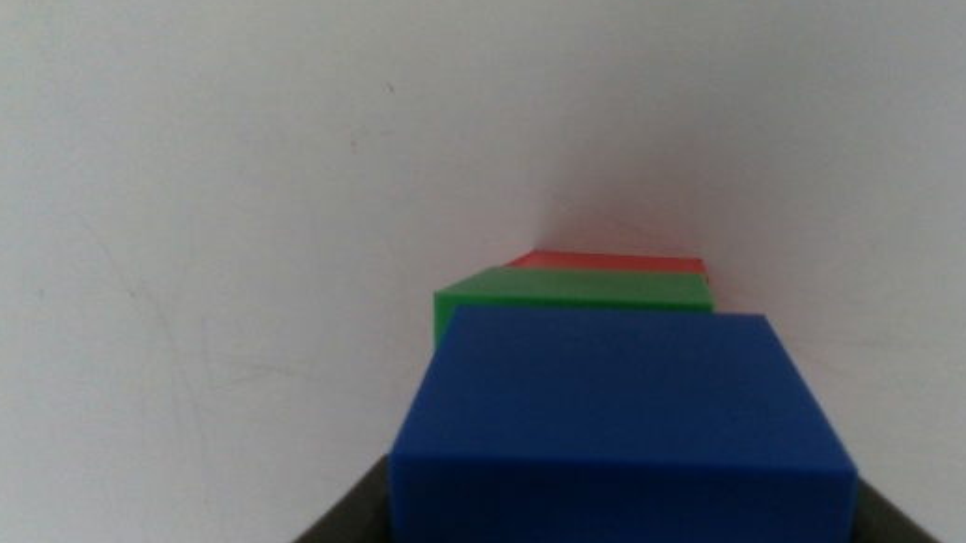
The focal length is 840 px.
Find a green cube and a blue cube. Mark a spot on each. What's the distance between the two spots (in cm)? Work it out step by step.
Green cube: pixel (579, 295), depth ≈ 16.3 cm
Blue cube: pixel (623, 474), depth ≈ 9.7 cm
Gap across the image ≈ 2.1 cm
Depth gap = 16.3 - 9.7 = 6.6 cm
Straight-line distance = sqrt(gap across the image^2 + depth gap^2) = sqrt(2.1^2 + 6.6^2) = 6.9 cm
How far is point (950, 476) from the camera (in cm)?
23.9
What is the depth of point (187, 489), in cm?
26.2
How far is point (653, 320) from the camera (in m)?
0.149
